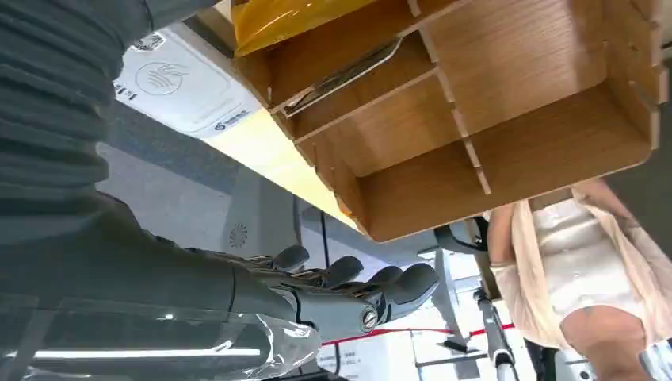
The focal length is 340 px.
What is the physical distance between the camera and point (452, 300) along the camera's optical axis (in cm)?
327.5

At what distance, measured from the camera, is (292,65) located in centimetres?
20.9

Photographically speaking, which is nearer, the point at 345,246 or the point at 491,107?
the point at 491,107

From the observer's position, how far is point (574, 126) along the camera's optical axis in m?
0.230

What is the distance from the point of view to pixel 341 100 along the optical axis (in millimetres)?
211

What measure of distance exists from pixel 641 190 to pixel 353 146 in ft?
0.664

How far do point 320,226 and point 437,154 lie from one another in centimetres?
231.7

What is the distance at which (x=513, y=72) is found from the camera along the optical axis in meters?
0.228

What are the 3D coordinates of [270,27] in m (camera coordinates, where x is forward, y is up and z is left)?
(0.184, 0.089, 0.036)

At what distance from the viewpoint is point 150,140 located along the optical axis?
1456mm

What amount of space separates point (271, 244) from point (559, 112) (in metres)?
1.065

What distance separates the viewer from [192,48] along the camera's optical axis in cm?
22.0

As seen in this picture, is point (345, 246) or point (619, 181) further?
point (345, 246)

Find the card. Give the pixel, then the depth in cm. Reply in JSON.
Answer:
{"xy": [341, 75], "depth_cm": 18.7}

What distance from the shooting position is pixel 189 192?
1.884 meters

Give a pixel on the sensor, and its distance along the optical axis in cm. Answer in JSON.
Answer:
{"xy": [177, 91], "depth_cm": 25.0}

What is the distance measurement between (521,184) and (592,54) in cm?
9.3

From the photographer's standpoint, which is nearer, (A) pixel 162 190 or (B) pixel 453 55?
(B) pixel 453 55

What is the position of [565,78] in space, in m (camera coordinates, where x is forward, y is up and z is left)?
(0.231, 0.077, -0.156)
